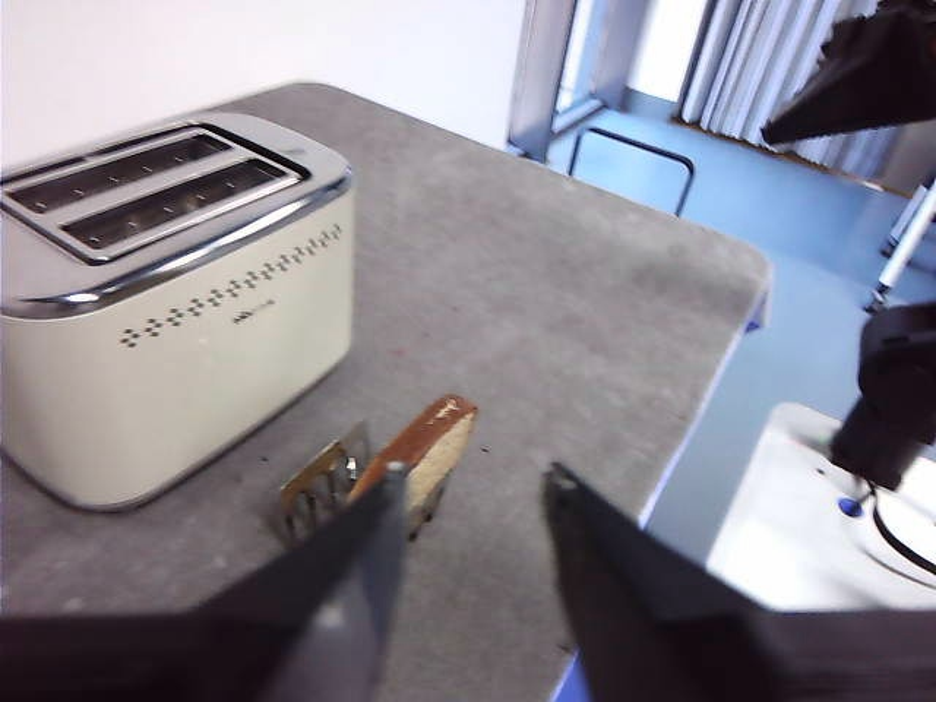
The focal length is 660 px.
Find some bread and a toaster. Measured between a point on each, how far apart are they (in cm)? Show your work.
Bread: pixel (427, 455), depth ~ 33.5 cm
Toaster: pixel (177, 293), depth ~ 36.6 cm
Difference in the image plane ~ 16.3 cm
Depth difference = 36.6 - 33.5 = 3.1 cm
Straight-line distance = sqrt(difference in the image plane**2 + depth difference**2) = sqrt(16.3**2 + 3.1**2) = 16.6 cm
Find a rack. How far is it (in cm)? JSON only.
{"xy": [323, 490], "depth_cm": 46.6}
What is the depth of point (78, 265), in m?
0.34
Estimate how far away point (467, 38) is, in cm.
145.3
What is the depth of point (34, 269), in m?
0.34
